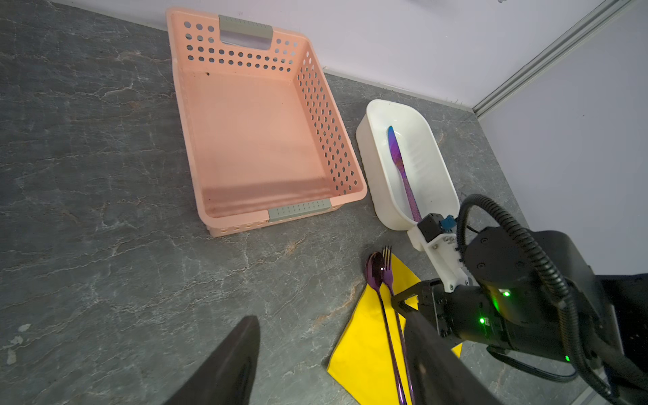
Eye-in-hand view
<question>Find the distance between the point at 595,151 and the camera. Give it in cm. Round it. Leave out the unit.</question>
<answer>57</answer>
<question>Does the white tub @ 371,168 or the spoon @ 374,270 sit farther from the camera?</question>
<answer>white tub</answer>
<question>which one closer to camera, the pink perforated basket @ 260,140 or the knife @ 401,168?</question>
<answer>pink perforated basket</answer>
<question>Tell me how far into the scene the point at 431,180 sits, measured from the camera. Give it in cm. Round it. Leave out the unit.</question>
<answer>48</answer>
<question>Report the depth value at the point at 478,367. Give it in cm. Round it. Leave out the unit.</question>
<answer>39</answer>
<question>If I'm looking through this camera, how far away is the point at 339,338 in cm? Round it. Leave out the unit.</question>
<answer>31</answer>
